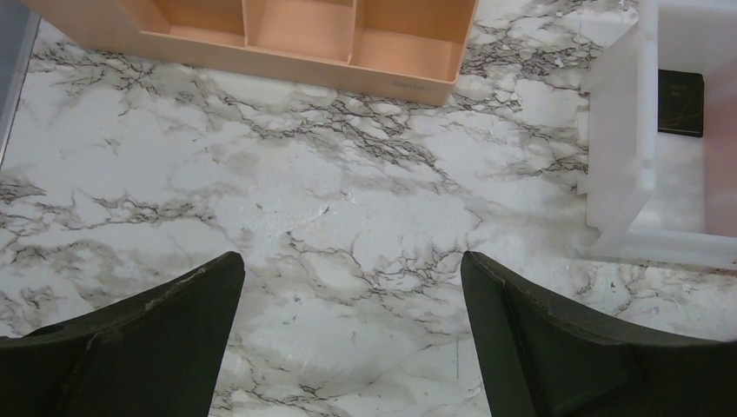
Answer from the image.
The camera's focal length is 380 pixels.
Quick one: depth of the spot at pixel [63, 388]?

6.0 cm.

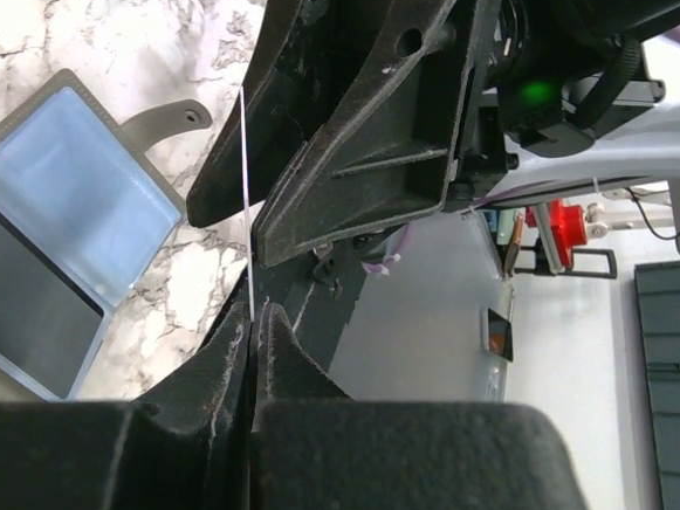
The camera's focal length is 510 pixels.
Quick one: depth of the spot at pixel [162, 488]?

4.0 cm.

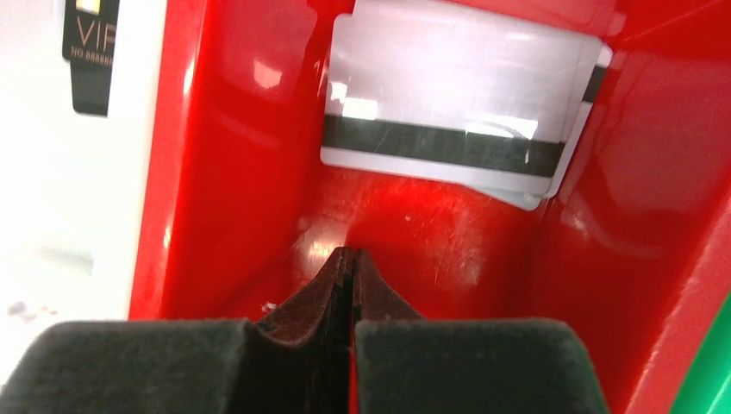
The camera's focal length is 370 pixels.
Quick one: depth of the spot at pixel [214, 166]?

8.9 cm.

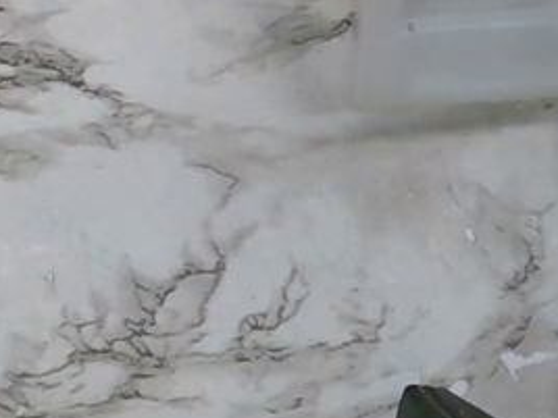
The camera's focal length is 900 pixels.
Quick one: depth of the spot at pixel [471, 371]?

29.8 cm.

